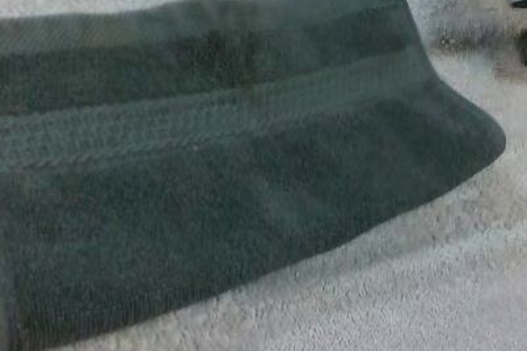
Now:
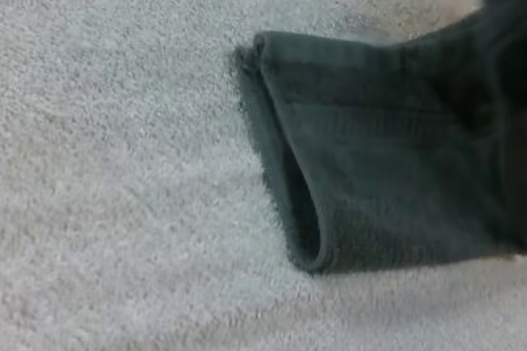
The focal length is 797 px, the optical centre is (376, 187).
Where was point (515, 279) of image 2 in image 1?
out of view
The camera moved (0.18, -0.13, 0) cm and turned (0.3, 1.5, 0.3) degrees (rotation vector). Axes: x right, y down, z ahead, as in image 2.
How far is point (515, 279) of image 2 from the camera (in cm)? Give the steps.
Same point in image 1: out of view, so can't triangulate
Depth by eye: about 44.4 cm
